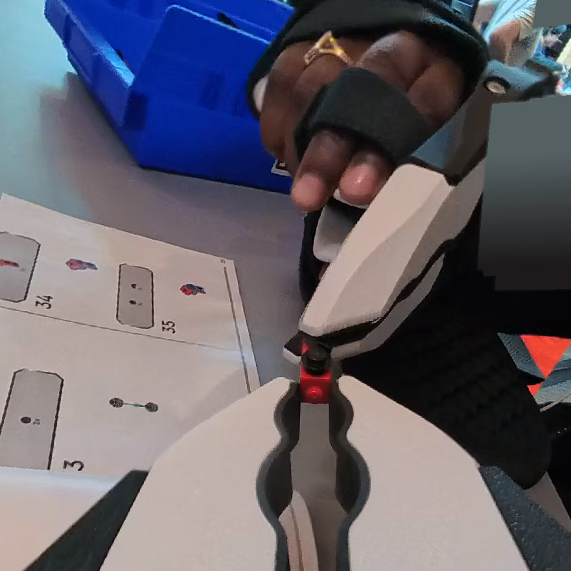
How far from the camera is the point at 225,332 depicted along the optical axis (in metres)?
0.280

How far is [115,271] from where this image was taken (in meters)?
0.290

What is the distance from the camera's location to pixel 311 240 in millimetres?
208

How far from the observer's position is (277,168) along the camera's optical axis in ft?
1.530

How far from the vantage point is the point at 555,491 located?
26.6cm

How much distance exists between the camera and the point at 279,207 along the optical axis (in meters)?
0.460

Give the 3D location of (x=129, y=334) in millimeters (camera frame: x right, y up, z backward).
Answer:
(-72, -25, -250)

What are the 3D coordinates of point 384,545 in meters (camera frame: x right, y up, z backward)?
(0.015, -0.039, -0.071)

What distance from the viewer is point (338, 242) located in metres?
0.196

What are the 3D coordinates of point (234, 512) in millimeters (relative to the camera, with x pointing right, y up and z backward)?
(-8, -37, -79)

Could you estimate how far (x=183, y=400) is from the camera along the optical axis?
0.733ft

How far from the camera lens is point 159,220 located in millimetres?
358

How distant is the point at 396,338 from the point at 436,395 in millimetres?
47
